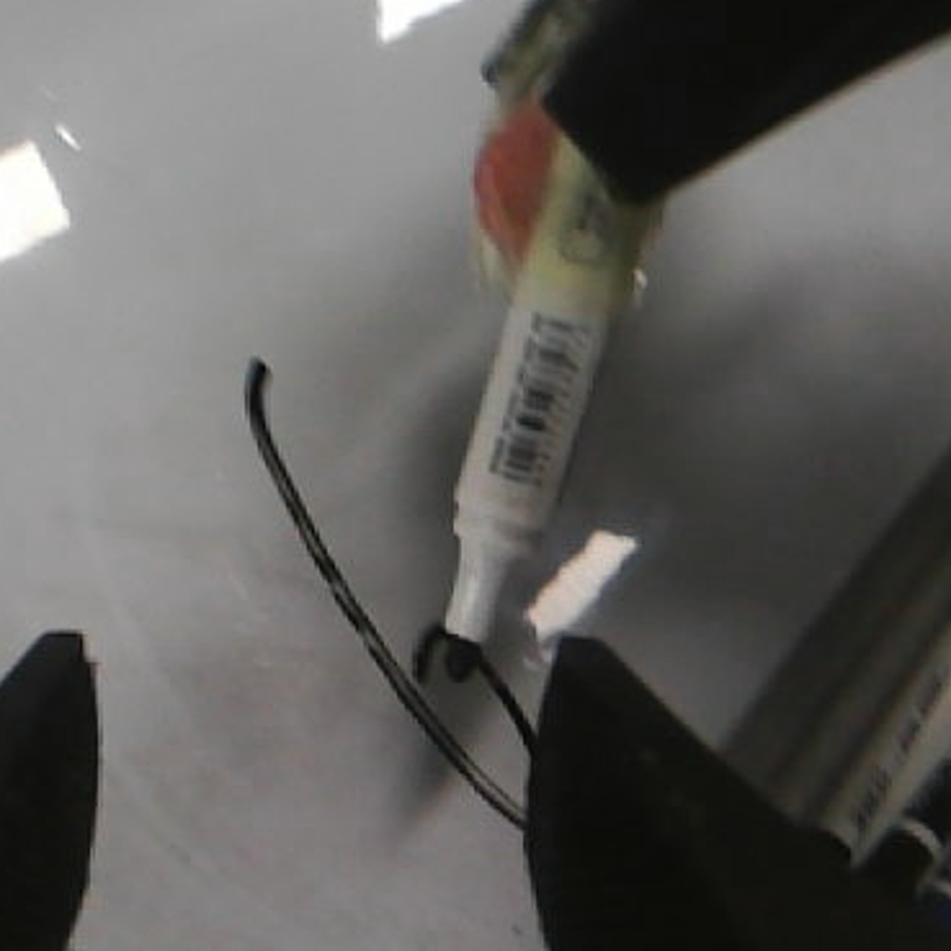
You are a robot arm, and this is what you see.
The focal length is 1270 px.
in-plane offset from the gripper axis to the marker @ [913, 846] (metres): right 0.187, down 0.205
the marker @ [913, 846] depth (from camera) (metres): 0.394
